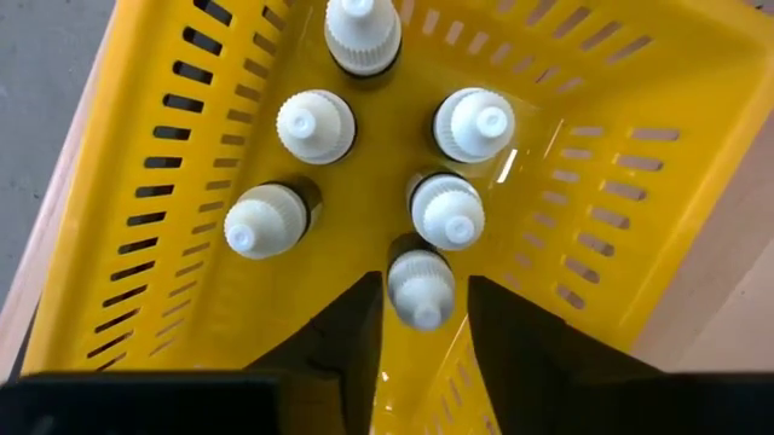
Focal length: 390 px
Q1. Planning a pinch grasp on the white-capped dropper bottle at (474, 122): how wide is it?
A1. 20 millimetres

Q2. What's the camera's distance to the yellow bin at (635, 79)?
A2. 93 millimetres from the camera.

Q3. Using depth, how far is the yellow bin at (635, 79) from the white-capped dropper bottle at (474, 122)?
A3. My estimate is 43 millimetres.

